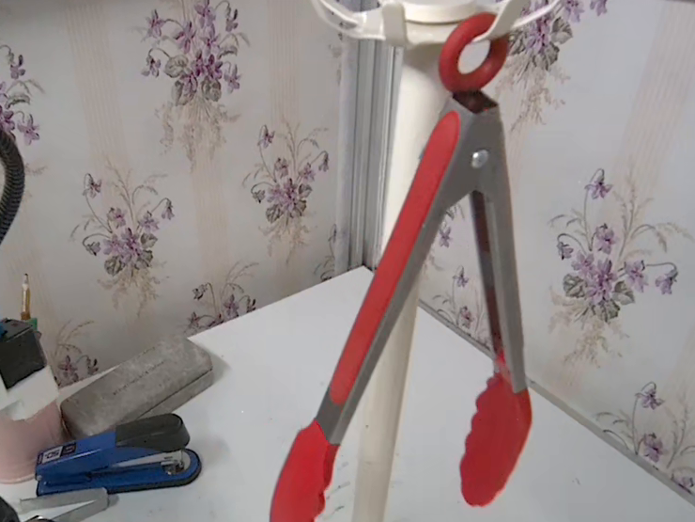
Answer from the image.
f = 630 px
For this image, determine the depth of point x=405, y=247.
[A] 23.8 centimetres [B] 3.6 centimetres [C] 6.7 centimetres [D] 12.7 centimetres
A
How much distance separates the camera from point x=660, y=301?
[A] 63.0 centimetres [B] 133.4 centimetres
A
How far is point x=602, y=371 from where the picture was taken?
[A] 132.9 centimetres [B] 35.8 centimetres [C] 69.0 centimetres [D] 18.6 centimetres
C
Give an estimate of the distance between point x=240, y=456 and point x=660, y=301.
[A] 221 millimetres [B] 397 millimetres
B
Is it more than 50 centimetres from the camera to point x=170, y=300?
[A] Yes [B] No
A
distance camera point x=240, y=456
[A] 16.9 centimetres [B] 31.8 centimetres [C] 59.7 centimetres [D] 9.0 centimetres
C
